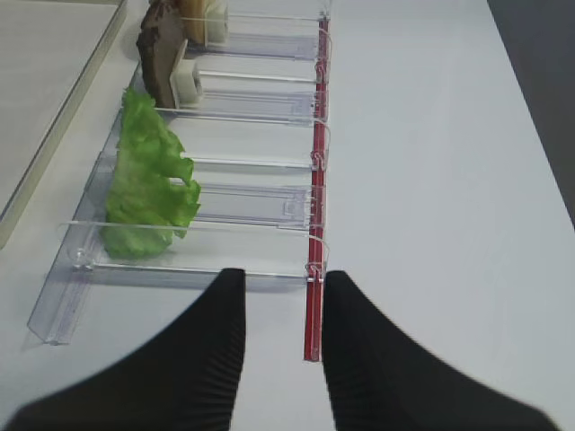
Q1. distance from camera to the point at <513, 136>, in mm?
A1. 403 mm

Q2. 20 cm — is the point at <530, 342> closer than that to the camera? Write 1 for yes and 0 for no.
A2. 0

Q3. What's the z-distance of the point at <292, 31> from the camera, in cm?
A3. 49.5 cm

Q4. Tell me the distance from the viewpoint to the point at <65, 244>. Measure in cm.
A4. 32.4 cm

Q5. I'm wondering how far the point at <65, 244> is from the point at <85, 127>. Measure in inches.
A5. 4.9 in

